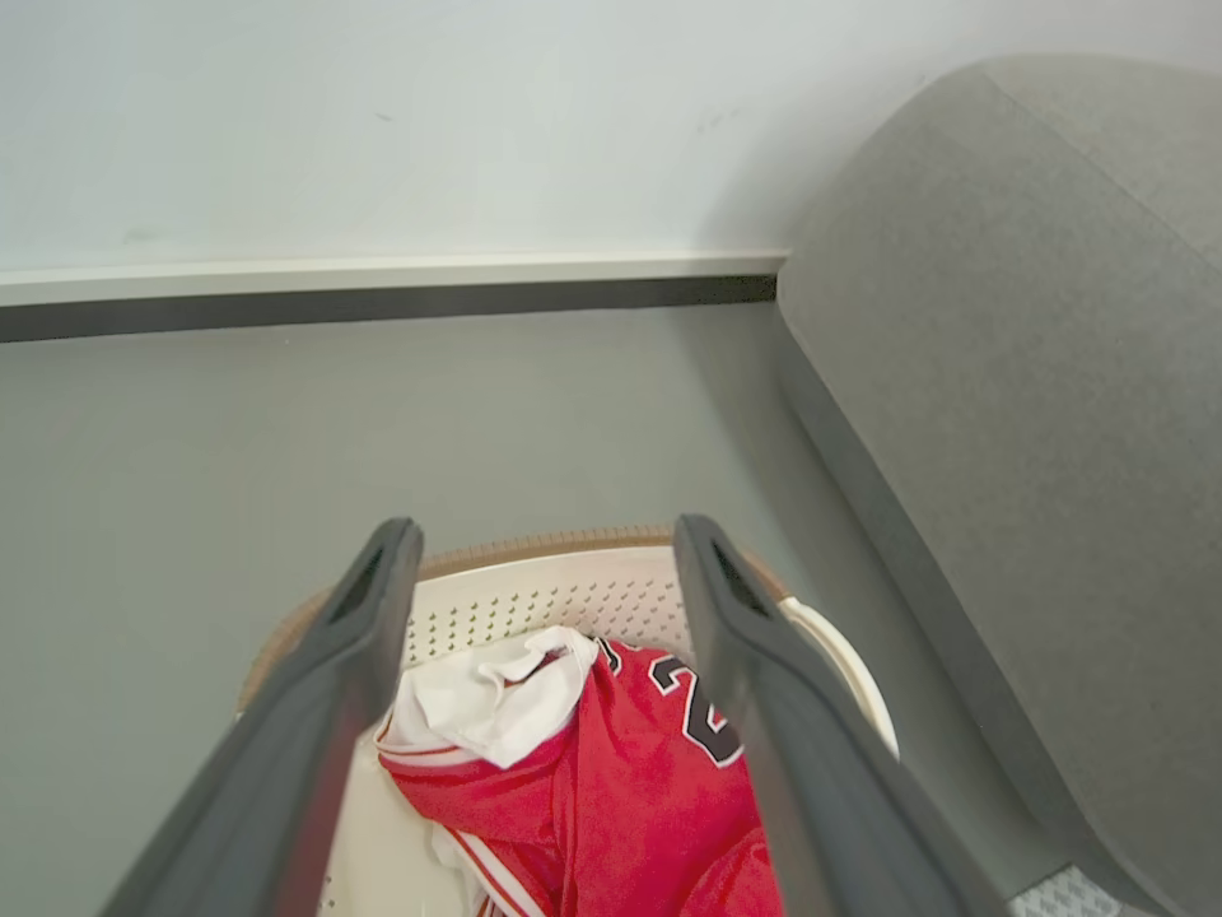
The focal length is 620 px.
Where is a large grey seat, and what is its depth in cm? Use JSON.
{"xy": [1063, 284], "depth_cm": 32.9}
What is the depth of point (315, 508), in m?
0.476
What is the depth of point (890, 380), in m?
0.433
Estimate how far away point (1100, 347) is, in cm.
31.3
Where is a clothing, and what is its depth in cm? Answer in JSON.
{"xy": [605, 829], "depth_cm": 31.3}
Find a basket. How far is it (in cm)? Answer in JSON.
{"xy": [588, 581], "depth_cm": 35.8}
